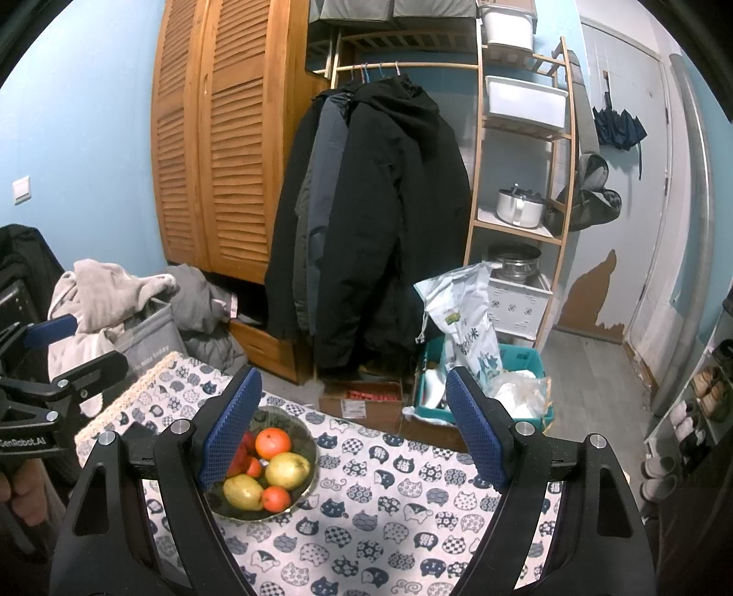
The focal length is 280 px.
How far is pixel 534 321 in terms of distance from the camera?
0.73m

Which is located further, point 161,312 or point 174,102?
point 174,102

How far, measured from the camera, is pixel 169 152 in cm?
86.4

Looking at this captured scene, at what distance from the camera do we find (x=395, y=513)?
35.6cm

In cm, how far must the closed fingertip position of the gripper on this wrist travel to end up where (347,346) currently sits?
62.3

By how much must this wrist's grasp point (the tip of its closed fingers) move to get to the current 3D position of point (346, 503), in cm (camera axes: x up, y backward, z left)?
(-29.3, -23.5, 1.4)

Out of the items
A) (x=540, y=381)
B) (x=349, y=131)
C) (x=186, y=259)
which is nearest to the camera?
(x=540, y=381)

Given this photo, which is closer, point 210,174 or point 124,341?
point 124,341

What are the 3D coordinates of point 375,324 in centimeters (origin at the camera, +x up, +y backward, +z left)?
(-7.8, -78.7, -5.9)

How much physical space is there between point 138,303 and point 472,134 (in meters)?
1.28

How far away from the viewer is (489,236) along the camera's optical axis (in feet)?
3.14

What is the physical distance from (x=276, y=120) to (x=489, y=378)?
0.88 metres

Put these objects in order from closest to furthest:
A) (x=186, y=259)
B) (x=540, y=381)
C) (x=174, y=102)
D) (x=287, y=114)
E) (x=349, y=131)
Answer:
(x=540, y=381) < (x=349, y=131) < (x=287, y=114) < (x=174, y=102) < (x=186, y=259)

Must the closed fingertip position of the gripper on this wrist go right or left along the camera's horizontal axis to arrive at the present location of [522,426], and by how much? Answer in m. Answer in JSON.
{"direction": "right", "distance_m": 0.054}

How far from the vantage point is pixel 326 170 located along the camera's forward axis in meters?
0.63

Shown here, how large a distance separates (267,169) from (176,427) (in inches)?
31.22

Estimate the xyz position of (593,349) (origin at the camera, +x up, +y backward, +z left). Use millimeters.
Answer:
(-323, -1258, -1476)

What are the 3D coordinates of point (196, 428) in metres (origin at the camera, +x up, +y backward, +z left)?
(-0.042, -0.073, 0.050)

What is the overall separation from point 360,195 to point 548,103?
1.854 ft

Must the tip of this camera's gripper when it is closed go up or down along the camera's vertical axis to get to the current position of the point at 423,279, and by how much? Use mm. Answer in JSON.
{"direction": "up", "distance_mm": 78}

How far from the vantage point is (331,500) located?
1.214 feet

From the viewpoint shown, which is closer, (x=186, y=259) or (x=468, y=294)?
(x=468, y=294)

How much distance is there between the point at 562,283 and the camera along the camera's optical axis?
93.9cm

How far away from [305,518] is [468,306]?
1.919 ft

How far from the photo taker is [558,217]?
2.291 feet

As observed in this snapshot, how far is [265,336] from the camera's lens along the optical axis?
103.1 cm

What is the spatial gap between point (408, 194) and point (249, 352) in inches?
35.05
